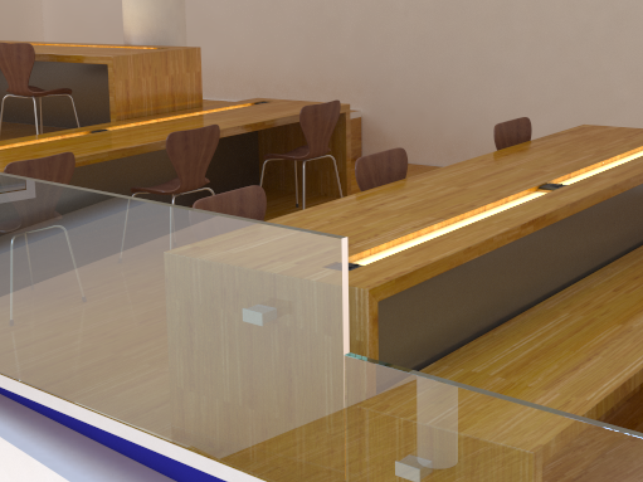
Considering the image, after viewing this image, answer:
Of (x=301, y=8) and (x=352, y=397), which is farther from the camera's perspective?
(x=301, y=8)

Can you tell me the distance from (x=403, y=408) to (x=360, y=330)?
11.4 inches

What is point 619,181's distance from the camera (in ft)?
14.6

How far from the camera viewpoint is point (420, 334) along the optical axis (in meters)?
3.34

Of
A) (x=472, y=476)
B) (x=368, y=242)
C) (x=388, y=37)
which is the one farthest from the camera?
(x=388, y=37)

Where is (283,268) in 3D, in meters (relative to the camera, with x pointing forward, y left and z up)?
(3.09, 0.10, -0.08)

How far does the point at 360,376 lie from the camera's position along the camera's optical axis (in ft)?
9.76

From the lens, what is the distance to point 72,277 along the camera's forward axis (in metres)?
3.75

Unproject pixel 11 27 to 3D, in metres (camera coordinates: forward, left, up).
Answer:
(10.19, 2.88, 1.99)

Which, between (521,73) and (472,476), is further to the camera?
(521,73)

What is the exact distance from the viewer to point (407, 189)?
4.37m

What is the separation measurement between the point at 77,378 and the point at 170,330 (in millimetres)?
568

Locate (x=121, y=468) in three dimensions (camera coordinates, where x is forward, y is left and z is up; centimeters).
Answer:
(401, 71, -81)

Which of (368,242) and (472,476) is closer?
(472,476)

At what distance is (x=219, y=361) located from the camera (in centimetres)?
334

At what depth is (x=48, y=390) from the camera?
13.1 ft

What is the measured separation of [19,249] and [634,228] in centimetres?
247

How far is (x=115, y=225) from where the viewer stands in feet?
11.6

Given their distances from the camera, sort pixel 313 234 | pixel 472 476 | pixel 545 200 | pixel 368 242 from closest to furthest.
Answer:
1. pixel 472 476
2. pixel 313 234
3. pixel 368 242
4. pixel 545 200

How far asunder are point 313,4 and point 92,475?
5382 mm

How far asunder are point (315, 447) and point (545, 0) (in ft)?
16.6

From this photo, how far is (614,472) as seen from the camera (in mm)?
2532

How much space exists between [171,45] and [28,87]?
1.15 meters
